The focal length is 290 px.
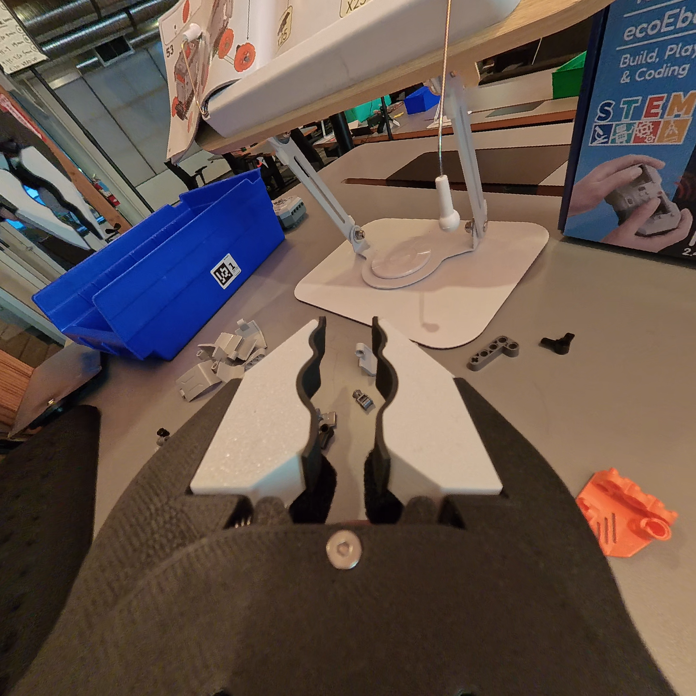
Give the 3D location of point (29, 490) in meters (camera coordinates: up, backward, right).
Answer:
(-0.120, -0.246, -0.268)

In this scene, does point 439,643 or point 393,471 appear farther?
point 393,471

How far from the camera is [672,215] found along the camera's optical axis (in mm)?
182

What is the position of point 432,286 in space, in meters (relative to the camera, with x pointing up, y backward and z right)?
(0.056, -0.264, 0.076)

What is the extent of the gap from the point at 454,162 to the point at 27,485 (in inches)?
24.30

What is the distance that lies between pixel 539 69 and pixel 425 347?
2.400 meters

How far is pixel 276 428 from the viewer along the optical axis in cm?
7.6

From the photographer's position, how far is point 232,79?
0.191 metres

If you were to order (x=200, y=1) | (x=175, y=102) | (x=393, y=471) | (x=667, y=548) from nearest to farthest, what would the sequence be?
1. (x=393, y=471)
2. (x=667, y=548)
3. (x=200, y=1)
4. (x=175, y=102)

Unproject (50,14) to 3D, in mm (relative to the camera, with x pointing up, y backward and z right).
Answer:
(4044, -3539, -3600)

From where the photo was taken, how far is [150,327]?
1.044 ft

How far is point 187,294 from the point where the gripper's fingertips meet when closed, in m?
0.281

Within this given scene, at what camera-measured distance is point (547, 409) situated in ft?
0.537

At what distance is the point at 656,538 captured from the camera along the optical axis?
4.30 inches

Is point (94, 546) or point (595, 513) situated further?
point (595, 513)

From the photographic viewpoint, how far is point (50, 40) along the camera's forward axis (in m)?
3.968

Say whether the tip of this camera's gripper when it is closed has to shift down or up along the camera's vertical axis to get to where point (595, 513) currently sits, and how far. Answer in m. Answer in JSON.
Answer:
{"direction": "down", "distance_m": 0.085}

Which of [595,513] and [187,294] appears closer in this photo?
[595,513]

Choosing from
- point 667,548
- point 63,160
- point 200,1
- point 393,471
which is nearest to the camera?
point 393,471

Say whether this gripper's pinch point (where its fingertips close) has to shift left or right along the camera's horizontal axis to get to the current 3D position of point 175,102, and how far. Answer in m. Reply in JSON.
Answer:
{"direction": "left", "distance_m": 0.167}

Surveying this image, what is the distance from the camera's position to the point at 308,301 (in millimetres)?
323

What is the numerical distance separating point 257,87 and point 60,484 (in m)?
0.334

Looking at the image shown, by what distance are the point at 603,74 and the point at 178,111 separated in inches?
13.35

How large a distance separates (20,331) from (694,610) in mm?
4807

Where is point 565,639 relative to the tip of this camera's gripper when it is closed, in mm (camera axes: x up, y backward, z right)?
(-55, 112, 30)

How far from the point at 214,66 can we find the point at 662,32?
0.839ft

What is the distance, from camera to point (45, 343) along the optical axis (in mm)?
3191
